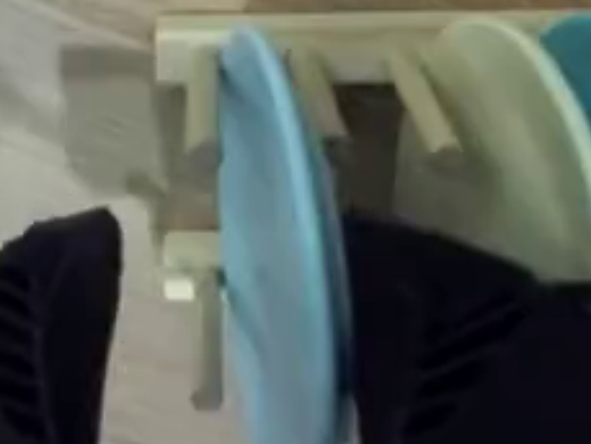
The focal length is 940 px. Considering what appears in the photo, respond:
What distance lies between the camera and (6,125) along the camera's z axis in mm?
263

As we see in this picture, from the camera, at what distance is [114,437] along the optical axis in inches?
12.57

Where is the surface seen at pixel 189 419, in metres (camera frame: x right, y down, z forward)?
(-0.036, 0.066, 0.318)

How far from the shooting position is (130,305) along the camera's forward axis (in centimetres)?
29.4

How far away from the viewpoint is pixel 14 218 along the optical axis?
0.909 ft

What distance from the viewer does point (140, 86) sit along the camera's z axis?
0.260 meters

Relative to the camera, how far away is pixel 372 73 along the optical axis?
0.772 feet

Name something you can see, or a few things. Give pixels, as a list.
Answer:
- dish rack [207, 161]
- pale yellow plate [517, 161]
- light blue plate [285, 277]

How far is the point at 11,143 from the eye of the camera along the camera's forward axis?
266mm

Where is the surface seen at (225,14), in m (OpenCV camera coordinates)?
(-0.019, -0.055, 0.248)

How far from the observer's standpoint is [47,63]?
0.836 feet
